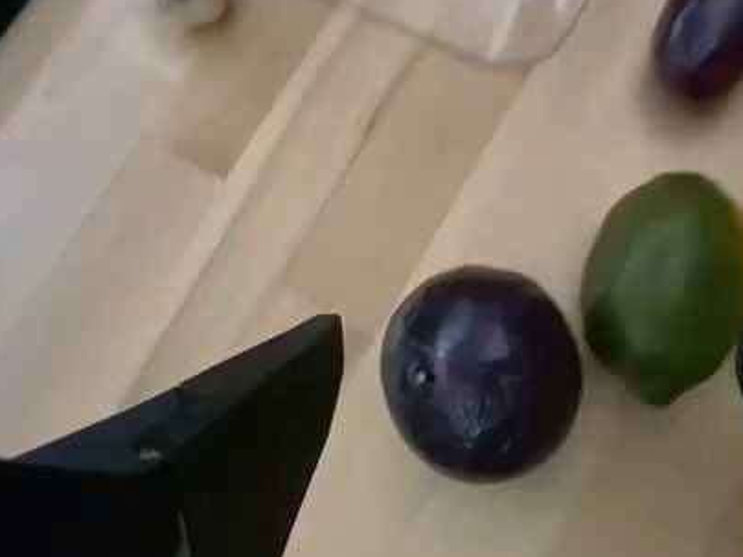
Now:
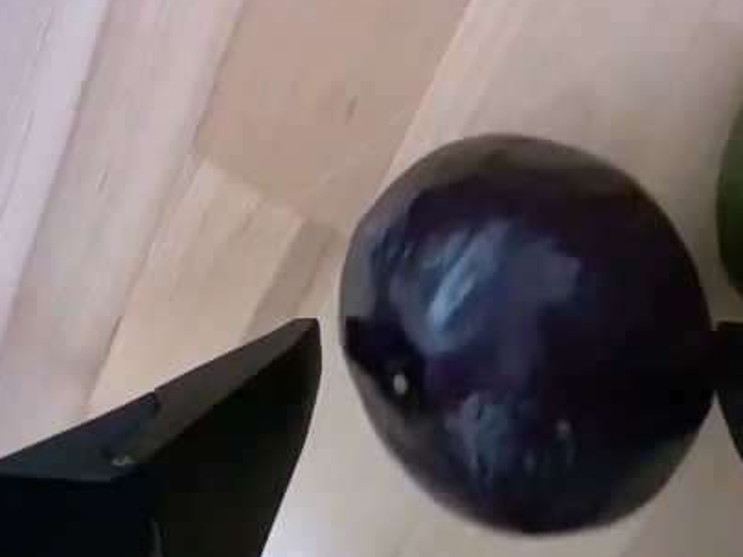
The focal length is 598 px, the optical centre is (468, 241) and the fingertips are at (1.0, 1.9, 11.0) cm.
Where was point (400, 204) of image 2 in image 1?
[416, 293]
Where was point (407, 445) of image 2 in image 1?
[419, 426]
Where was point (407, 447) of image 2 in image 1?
[419, 427]
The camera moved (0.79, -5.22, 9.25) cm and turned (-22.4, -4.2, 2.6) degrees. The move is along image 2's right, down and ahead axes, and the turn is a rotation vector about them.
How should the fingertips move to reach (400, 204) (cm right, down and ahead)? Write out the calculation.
Match in image 1: (416, 293)
Lens distortion: small
With the camera's turn undone = (416, 293) rotated by (22.4, 4.2, -2.6) degrees = (456, 55)
Disparity in y = 55 - 204 = -149 px
Pixels from centre = 55 - 241 = -186 px
Depth = (focal length * move down - pixels from centre * move ahead) / disparity = (598 * (-5.22) - (-186) * 9.25) / (-149) = (-3121.56 - (-1720.5)) / (-149) = -1401.06 / (-149) = 9.4 cm
Right of the camera = (x - centre x) * depth / focal length = (400 - 468) * 9.4 / 598 = -1.1 cm
Down from the camera = (y - centre y) * depth / focal length = (204 - 241) * 9.4 / 598 = -0.6 cm
From the fingertips = (right, down, depth) - fingertips = (-1.1, -0.6, 9.4) - (1.0, 1.9, 11.0) = (-2.1, -2.5, -1.6) cm
Would the fingertips close on that exact spot? no
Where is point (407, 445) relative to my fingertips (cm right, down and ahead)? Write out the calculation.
Match in image 1: (419, 426)
Lens distortion: small
With the camera's turn undone = (419, 426) rotated by (22.4, 4.2, -2.6) degrees = (467, 187)
Disparity in y = 187 - 445 = -258 px
Pixels from centre = 187 - 241 = -54 px
Depth = (focal length * move down - pixels from centre * move ahead) / disparity = (598 * (-5.22) - (-54) * 9.25) / (-258) = (-3121.56 - (-499.5)) / (-258) = -2622.06 / (-258) = 10.2 cm
Right of the camera = (x - centre x) * depth / focal length = (407 - 468) * 10.2 / 598 = -1.0 cm
Down from the camera = (y - centre y) * depth / focal length = (445 - 241) * 10.2 / 598 = 3.5 cm
From the fingertips = (right, down, depth) - fingertips = (-1.0, 3.5, 10.2) - (1.0, 1.9, 11.0) = (-2.0, 1.6, -0.8) cm
Would the fingertips close on that exact spot? maybe
